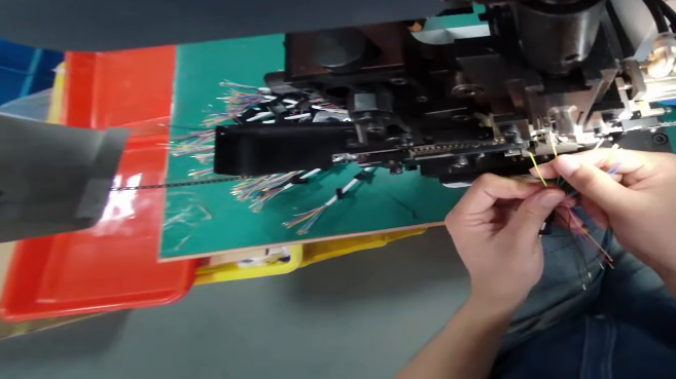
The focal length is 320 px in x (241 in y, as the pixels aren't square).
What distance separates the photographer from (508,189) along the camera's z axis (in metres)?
0.209

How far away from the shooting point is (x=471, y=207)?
9.09 inches

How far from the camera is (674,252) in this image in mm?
150

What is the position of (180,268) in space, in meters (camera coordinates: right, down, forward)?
(-0.193, 0.143, 0.707)

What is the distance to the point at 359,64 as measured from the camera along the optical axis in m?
0.138

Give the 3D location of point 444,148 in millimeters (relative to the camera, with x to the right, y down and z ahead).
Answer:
(59, -34, 225)

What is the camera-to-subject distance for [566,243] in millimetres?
329

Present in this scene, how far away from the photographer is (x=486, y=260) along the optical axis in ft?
0.760

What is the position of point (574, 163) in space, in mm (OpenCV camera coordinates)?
(126, -16, 166)

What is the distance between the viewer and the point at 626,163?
157mm

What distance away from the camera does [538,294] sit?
1.136ft

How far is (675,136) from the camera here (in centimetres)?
21.6
